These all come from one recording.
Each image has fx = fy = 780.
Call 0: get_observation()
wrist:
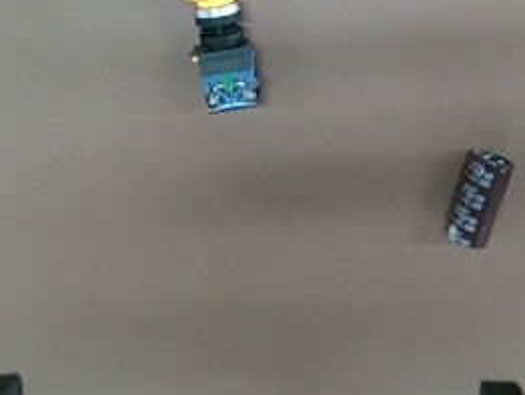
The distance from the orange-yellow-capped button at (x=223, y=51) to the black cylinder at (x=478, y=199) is 194mm.
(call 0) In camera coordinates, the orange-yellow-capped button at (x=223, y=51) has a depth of 485mm.
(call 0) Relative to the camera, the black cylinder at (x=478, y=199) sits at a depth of 510mm.
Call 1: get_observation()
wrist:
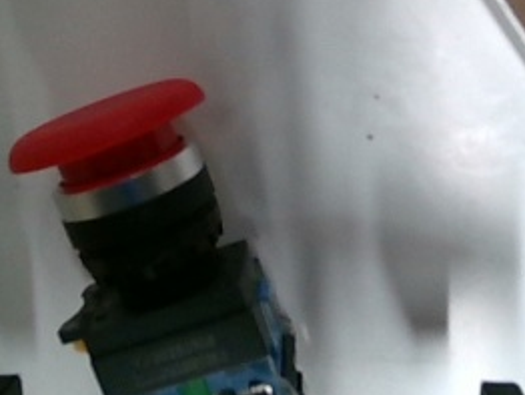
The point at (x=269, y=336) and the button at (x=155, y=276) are 25mm apart.
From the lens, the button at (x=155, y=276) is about 149mm away.
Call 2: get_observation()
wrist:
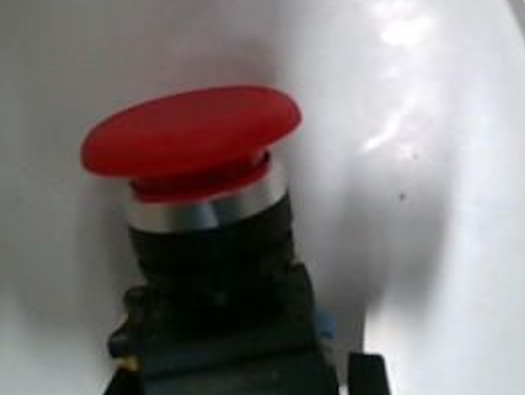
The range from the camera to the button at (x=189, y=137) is 135mm.
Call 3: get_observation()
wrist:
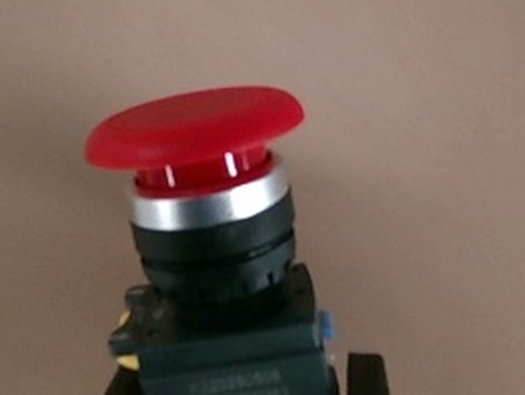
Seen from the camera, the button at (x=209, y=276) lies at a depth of 135mm.
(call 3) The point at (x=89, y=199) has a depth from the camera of 428mm.
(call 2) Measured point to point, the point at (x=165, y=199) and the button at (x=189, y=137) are 12mm apart.
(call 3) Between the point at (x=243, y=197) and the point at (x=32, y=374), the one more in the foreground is the point at (x=243, y=197).
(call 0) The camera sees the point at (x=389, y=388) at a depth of 596mm.
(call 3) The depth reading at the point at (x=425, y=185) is 432mm.
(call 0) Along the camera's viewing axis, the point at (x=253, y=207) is 549mm out.
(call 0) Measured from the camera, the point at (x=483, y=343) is 578mm away.
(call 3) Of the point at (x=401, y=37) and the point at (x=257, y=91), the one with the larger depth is the point at (x=401, y=37).
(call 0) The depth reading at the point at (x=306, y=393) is 601mm.
